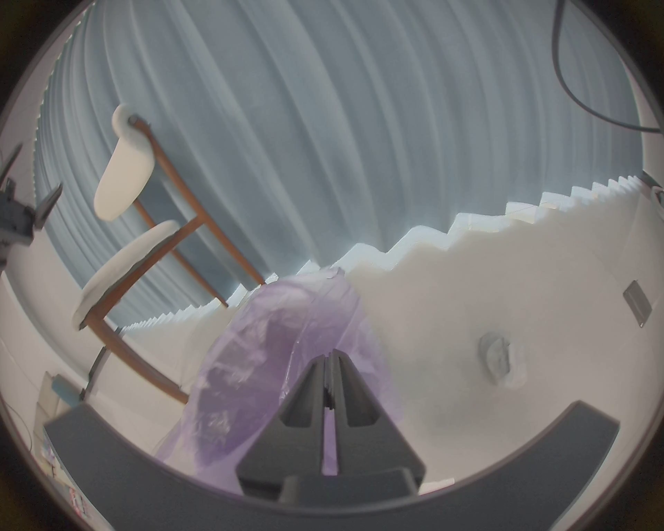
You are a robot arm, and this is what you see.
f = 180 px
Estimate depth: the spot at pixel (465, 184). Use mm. It's about 454 millimetres away.
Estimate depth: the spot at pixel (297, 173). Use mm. It's about 453 millimetres away.
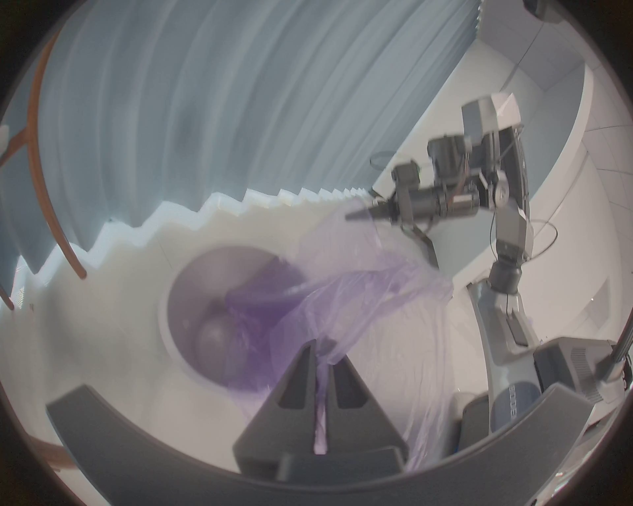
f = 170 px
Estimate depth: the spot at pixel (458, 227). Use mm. It's about 1269 millimetres away.
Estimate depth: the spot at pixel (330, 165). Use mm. It's about 1042 millimetres away.
